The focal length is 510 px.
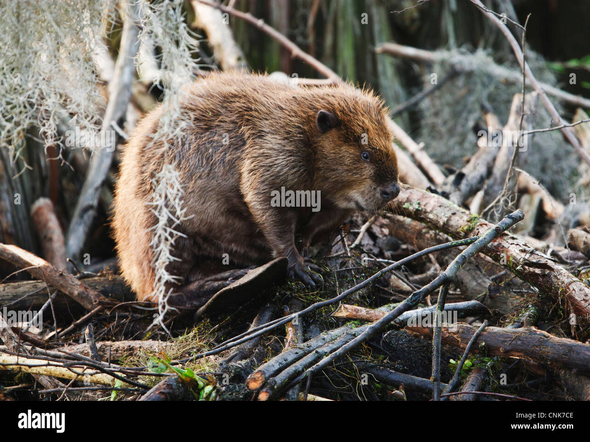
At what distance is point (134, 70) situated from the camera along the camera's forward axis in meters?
5.73

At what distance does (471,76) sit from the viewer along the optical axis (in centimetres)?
635

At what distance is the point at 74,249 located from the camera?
491cm

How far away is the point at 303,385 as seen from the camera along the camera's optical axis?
2535 mm

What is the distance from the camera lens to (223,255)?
359cm

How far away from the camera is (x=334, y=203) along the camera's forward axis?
3.60 metres

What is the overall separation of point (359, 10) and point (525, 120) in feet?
10.6

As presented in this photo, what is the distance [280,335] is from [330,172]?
1.18 metres

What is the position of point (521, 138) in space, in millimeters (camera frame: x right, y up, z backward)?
(1928, 700, -4322)

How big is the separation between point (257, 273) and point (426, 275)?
4.91ft

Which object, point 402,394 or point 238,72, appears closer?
point 402,394

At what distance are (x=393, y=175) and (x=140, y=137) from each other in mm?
1797

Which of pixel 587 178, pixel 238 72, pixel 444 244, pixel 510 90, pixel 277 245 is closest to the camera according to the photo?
pixel 444 244

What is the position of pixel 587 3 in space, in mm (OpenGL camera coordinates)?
(5063, 3771, -8766)

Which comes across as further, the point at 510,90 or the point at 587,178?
the point at 510,90

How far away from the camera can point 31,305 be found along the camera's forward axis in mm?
3786

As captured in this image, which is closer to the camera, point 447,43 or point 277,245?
point 277,245

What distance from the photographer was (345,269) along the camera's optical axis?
3412 millimetres

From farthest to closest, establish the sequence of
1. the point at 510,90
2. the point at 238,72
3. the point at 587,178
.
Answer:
the point at 510,90
the point at 587,178
the point at 238,72

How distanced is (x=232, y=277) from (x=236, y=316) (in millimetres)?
261

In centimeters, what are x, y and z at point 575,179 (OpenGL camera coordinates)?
(330, 49, -596)

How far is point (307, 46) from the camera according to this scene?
7.39m

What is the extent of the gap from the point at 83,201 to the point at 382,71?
445 centimetres
